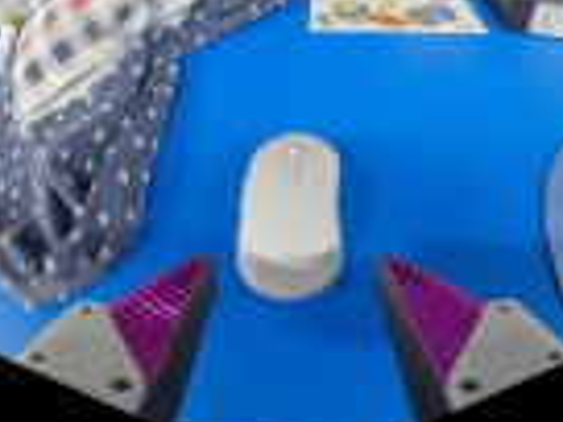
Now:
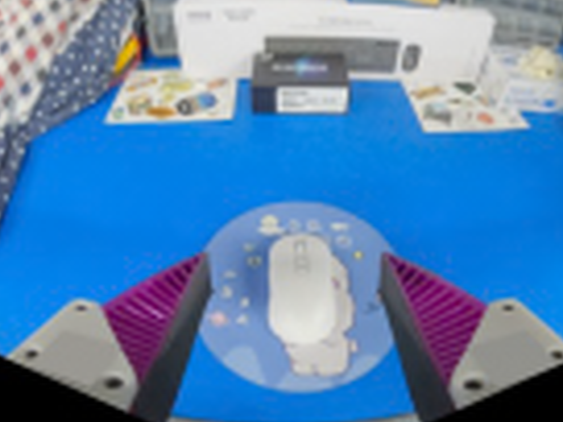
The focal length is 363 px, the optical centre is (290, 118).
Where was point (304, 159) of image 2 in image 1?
out of view
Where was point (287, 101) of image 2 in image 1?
[543, 19]
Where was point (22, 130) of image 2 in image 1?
[170, 39]
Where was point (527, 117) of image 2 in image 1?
out of view
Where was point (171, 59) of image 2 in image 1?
out of view
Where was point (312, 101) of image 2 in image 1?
out of view
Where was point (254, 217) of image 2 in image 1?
out of view
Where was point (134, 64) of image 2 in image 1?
out of view
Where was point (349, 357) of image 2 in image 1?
out of view
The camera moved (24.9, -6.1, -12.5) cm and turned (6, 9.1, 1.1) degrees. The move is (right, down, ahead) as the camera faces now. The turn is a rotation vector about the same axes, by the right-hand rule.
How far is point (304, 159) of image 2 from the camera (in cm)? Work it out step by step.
Match in image 1: out of view, so can't triangulate
Depth by eye ~ 47.3 cm
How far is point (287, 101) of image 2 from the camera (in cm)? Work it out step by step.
Match in image 1: (543, 19)
Lens distortion: too large to triangulate
Depth by eye ~ 52.9 cm
